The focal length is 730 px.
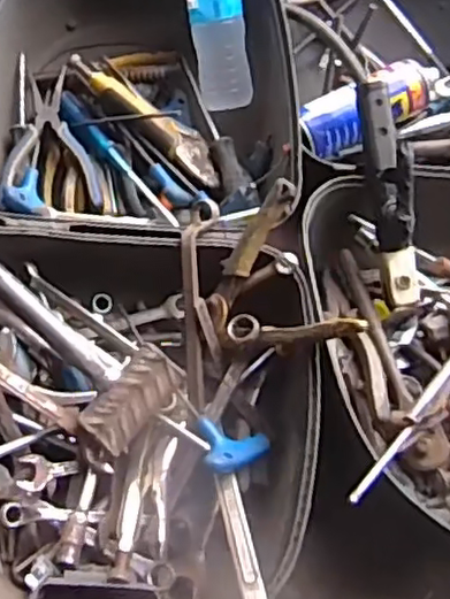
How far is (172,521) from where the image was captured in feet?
2.208

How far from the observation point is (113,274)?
776mm

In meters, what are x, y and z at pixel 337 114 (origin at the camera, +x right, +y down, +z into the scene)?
(0.130, -0.219, 0.872)

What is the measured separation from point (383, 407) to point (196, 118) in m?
0.422

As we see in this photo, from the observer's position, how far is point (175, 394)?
68.5cm

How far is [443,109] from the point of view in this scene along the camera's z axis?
3.024 feet

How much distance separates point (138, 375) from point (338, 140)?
402mm

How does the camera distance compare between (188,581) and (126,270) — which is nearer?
(188,581)

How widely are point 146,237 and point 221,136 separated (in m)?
0.234

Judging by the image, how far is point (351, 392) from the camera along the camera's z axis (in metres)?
0.772

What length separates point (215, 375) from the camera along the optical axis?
2.296 ft

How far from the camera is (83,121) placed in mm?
844

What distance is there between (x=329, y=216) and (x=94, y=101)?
31.6cm

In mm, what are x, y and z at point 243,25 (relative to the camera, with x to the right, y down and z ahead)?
(19, -322, 851)

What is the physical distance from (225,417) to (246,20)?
464mm

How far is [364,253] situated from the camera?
2.719ft

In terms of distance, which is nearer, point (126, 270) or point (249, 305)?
point (249, 305)

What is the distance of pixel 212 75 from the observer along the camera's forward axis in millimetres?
862

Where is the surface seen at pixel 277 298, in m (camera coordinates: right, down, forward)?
(0.048, -0.002, 0.704)

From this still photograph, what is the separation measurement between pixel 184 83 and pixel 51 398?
1.489 feet
